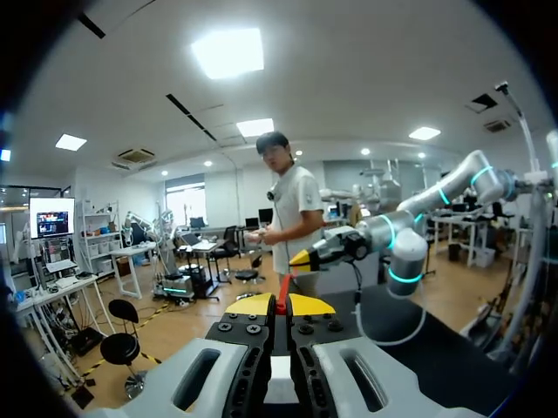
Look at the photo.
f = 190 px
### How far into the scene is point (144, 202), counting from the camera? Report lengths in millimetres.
4398 mm

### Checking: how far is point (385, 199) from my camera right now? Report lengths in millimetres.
2072 mm

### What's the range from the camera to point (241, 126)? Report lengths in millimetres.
2824 mm

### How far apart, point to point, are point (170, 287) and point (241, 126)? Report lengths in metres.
2.772 m

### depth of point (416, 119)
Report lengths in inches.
100.1 in

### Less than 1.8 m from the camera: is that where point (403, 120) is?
no

